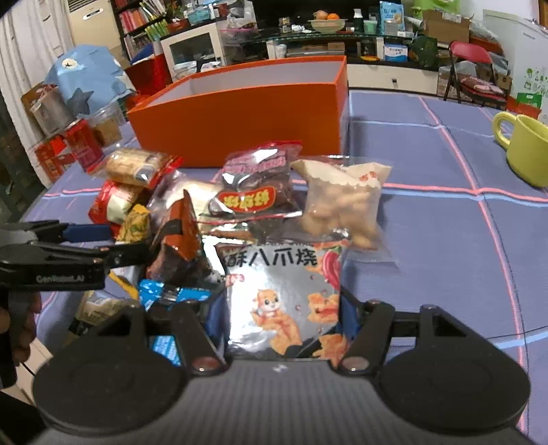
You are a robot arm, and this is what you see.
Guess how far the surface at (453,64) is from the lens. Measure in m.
0.897
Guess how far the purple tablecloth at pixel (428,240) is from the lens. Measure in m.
0.195
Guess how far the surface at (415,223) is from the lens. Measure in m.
0.210
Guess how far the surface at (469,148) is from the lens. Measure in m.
0.283
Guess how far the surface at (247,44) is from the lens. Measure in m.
1.379
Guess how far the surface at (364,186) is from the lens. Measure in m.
0.188
